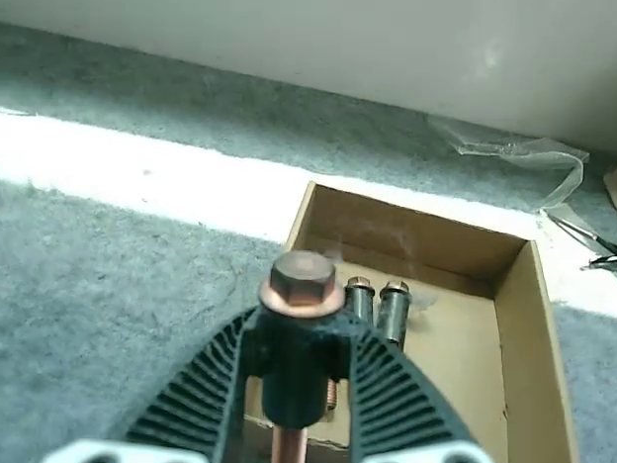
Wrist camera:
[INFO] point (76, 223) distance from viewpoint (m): 0.295
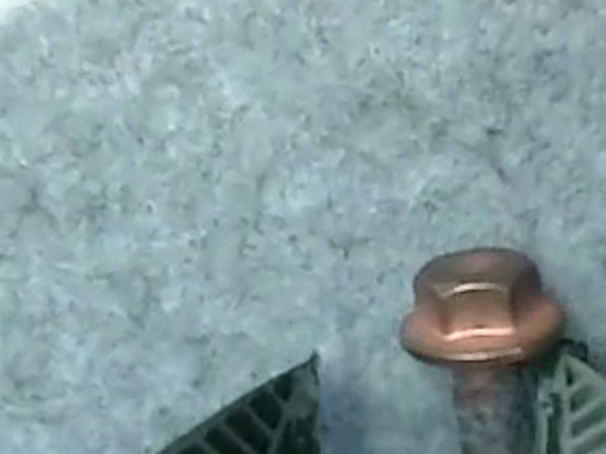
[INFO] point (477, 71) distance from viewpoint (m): 0.128
